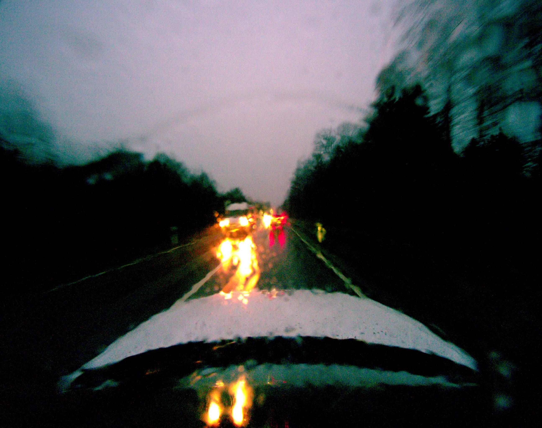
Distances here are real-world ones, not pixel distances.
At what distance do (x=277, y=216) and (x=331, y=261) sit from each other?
591 inches

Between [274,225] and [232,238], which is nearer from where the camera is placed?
[232,238]

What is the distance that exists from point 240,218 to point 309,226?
7744 mm

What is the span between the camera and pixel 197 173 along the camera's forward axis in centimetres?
2609

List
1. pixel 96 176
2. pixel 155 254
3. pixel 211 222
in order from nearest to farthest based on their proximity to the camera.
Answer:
pixel 155 254 < pixel 96 176 < pixel 211 222

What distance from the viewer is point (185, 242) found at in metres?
12.4

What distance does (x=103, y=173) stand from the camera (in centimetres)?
1702

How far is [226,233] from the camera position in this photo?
16.9 m

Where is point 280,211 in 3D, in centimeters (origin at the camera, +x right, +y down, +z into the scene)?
(57, -17, 2144)

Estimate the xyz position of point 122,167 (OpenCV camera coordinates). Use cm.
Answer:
(-1294, -376, 1722)

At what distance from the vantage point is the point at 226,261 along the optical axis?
22.3ft

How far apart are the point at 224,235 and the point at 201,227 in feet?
52.0

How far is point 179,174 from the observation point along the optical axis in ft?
76.2

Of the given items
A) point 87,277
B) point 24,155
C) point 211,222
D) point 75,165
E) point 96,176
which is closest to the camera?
point 87,277

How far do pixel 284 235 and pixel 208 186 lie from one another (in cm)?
2137

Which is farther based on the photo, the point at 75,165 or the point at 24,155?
the point at 75,165

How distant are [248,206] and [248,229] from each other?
2394mm

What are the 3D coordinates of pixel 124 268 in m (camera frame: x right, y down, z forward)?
(-4.82, 1.75, 6.49)

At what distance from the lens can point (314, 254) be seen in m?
8.03

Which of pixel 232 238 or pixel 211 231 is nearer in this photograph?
pixel 232 238

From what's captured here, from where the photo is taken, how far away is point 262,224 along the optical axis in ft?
70.5

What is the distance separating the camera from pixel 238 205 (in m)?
18.9

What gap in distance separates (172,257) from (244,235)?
6.68 m
